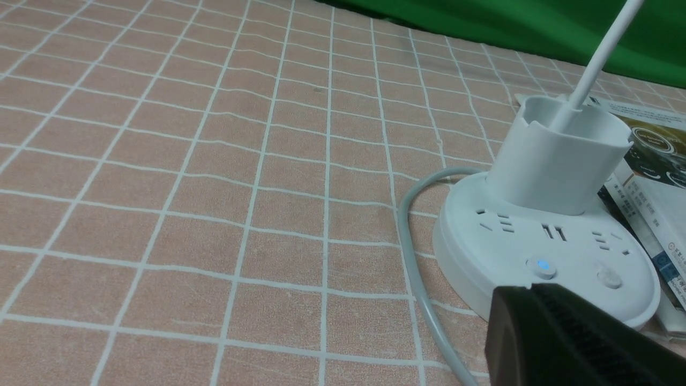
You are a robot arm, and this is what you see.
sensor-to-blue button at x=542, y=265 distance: 27.1 cm.
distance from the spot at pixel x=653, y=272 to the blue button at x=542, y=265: 8.6 cm.
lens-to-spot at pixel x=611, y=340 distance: 8.8 cm.
